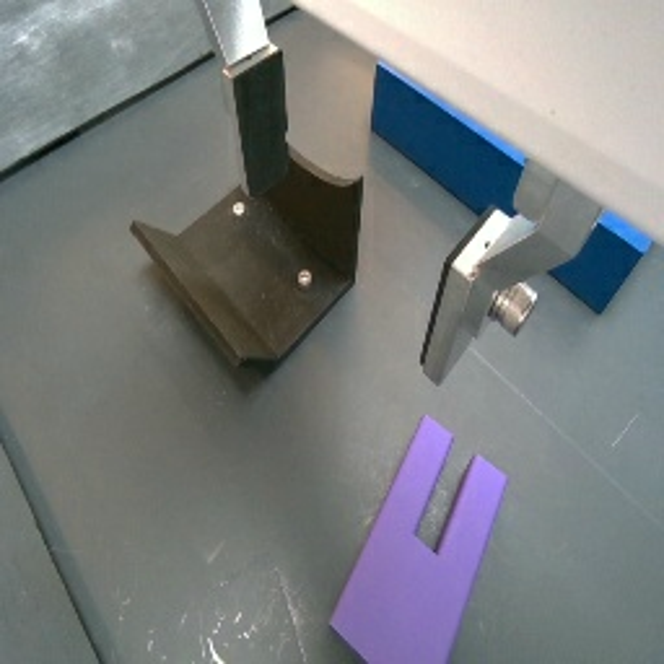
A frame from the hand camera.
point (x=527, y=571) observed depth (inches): 8.6
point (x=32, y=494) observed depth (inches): 9.3
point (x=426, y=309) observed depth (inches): 11.5
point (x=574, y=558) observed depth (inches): 8.7
